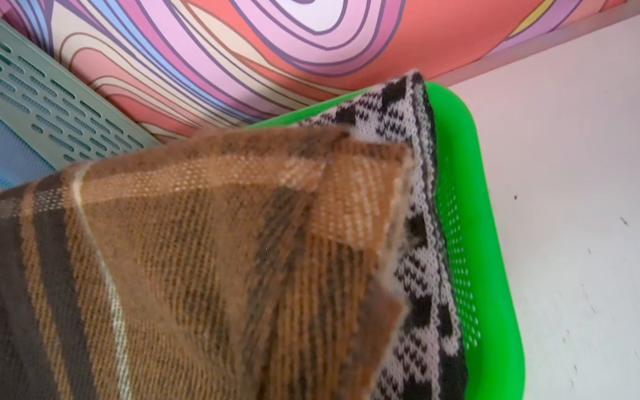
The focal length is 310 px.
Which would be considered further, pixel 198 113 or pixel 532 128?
pixel 198 113

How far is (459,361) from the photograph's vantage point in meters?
0.183

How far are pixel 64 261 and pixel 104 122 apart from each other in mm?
328

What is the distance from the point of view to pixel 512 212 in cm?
29.8

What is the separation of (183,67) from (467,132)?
329 mm

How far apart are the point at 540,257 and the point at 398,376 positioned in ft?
0.578

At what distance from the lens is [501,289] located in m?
0.191

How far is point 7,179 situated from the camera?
0.883ft

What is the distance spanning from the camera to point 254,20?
1.142 ft

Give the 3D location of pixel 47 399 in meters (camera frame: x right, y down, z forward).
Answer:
(-0.134, 0.092, 0.138)

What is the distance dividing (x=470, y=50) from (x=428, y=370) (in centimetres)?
35.5

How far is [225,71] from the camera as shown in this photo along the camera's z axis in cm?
39.1

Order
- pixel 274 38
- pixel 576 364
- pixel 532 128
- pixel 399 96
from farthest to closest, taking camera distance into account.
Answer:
pixel 274 38 > pixel 532 128 > pixel 576 364 > pixel 399 96

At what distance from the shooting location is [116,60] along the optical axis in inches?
14.49

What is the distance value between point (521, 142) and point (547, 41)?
0.427 ft

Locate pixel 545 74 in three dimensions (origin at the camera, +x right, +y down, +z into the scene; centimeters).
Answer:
(22.5, -11.6, 34.3)

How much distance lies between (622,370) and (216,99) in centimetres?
46.6

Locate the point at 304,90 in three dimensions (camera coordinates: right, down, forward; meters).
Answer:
(-0.023, -0.134, 0.421)

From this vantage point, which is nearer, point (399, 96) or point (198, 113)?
point (399, 96)

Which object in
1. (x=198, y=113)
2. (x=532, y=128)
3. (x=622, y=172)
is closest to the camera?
(x=622, y=172)

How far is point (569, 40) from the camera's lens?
36.2cm

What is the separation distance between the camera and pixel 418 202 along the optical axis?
20.4cm
